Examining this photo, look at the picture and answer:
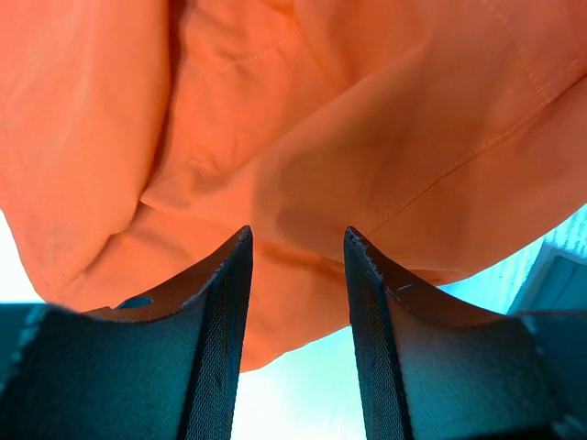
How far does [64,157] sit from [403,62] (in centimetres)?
20.6

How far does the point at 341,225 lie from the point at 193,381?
103 millimetres

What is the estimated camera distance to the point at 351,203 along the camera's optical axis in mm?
160

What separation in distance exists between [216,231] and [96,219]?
0.263 feet

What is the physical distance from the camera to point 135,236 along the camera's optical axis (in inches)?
8.71

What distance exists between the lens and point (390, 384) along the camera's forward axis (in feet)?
0.264

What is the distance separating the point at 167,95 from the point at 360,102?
0.105 m

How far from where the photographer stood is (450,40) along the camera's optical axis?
0.135 m

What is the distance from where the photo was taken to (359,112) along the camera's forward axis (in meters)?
0.147

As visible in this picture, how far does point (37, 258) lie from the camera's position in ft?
0.867

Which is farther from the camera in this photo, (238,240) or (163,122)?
(163,122)

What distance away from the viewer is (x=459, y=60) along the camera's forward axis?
0.450 feet

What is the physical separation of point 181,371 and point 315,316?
0.114m

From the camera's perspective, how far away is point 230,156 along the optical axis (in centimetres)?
18.2

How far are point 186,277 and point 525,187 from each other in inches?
5.13

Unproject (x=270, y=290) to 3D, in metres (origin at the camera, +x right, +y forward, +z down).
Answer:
(-0.014, 0.184, 0.034)

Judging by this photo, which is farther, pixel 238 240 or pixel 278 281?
pixel 278 281

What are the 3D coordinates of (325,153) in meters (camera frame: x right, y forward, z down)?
(0.012, 0.153, -0.030)

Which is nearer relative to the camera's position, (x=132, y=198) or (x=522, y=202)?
(x=522, y=202)

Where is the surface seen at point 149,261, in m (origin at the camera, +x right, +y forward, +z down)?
(-0.091, 0.220, 0.024)

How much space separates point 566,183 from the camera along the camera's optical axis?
0.437 feet
